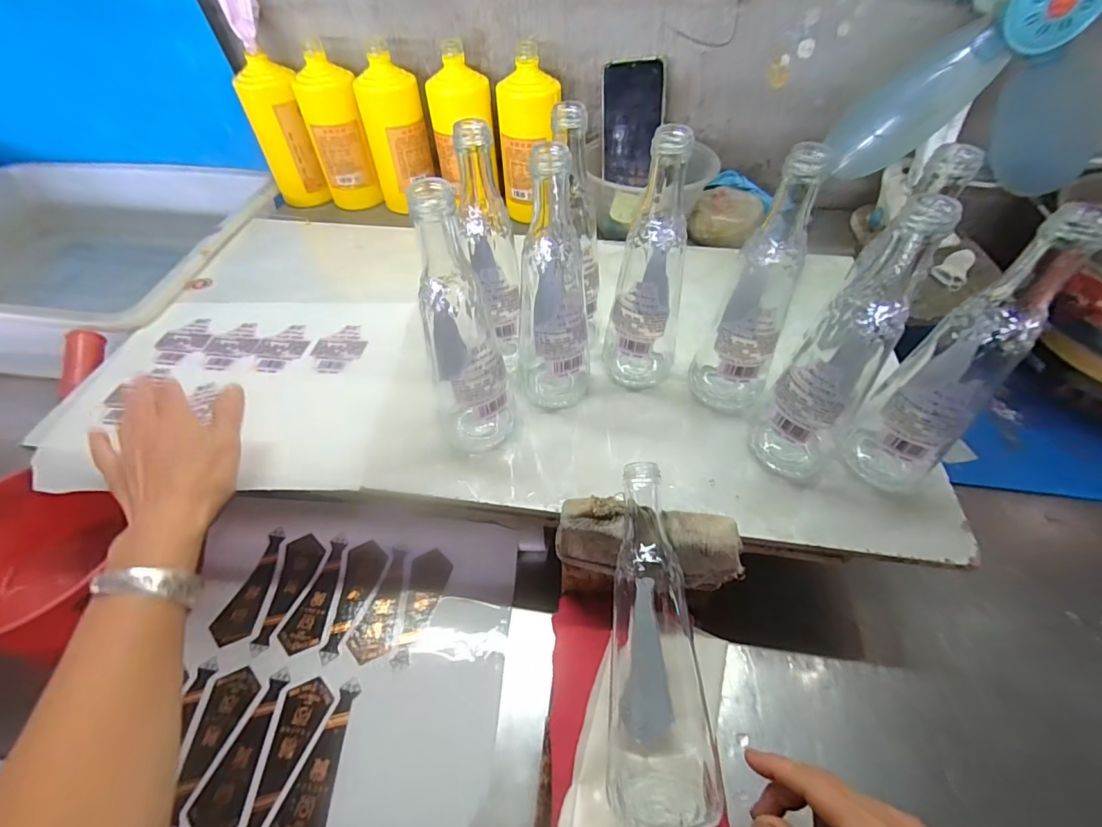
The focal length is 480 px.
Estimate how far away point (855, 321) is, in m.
0.303
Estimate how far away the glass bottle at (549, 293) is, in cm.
38.4
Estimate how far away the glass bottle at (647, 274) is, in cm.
40.1
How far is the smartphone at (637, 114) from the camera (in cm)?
61.7
